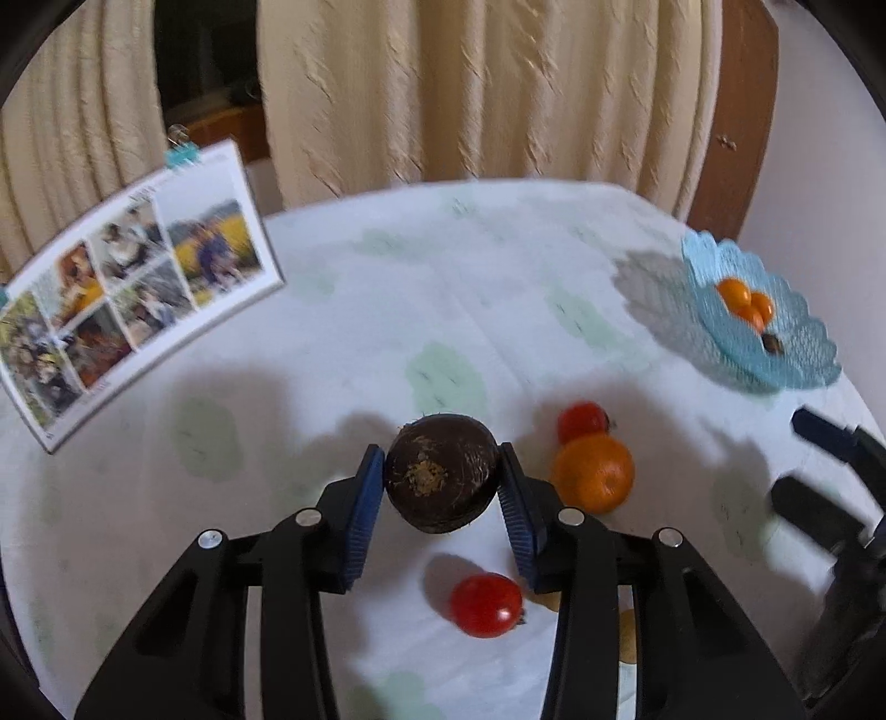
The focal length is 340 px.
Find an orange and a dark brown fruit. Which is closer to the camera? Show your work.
Orange: at (592, 473), depth ≈ 12.9 cm
Dark brown fruit: at (441, 461), depth ≈ 10.6 cm
Compare the depths: 10.6 < 12.9
Closer: dark brown fruit
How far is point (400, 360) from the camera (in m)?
0.216
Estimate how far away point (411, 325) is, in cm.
23.8
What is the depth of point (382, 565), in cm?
13.2
